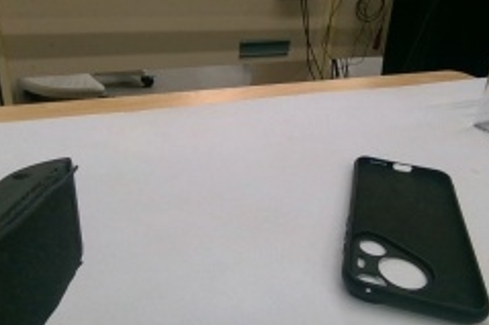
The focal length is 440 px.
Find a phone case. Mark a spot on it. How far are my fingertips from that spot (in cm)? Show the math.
Where the fingertips would meet: at (282, 173), depth ≈ 11.2 cm
Phone case: at (410, 234), depth ≈ 29.6 cm
Ahead = object depth - fingertip depth = 29.6 - 11.2 = 18.4 cm
Right of the fingertips ≈ 10.3 cm
Down from the fingertips ≈ 5.2 cm
Straight-line distance = √(ahead² + right² + down²) = √(18.4² + 10.3² + 5.2²) = 21.7 cm
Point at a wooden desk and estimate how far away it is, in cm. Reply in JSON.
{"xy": [166, 15], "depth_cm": 146.9}
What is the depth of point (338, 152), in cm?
40.5
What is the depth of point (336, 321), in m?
0.227
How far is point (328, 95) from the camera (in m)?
0.542
